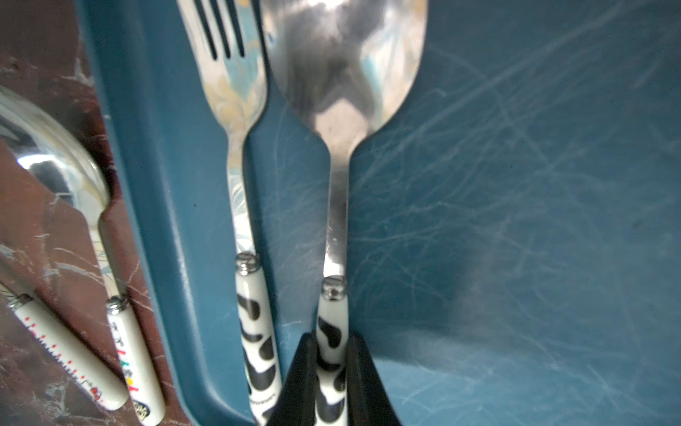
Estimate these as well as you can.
The distance separating the spoon at (344,48) from the fingertips is ten centimetres.
The side-to-side move that centers the gripper on the tray at (514,267) is five centimetres right.
